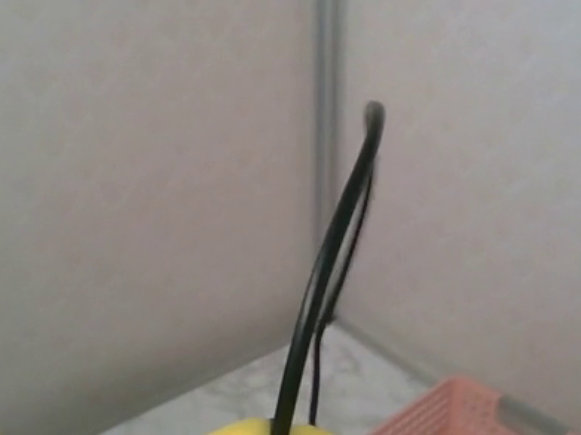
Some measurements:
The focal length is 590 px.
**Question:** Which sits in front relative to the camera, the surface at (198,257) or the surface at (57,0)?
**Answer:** surface at (57,0)

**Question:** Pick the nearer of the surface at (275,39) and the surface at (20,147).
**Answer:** surface at (20,147)

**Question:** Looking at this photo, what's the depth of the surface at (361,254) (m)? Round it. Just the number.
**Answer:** 0.94

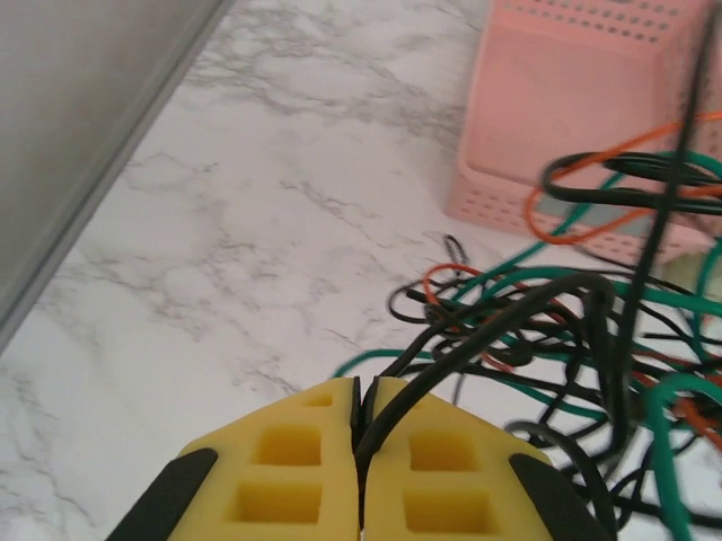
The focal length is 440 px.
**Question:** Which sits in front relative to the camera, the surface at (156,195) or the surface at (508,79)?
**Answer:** surface at (156,195)

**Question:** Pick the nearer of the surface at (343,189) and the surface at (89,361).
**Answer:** surface at (89,361)

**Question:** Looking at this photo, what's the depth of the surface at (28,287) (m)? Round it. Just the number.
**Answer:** 0.36

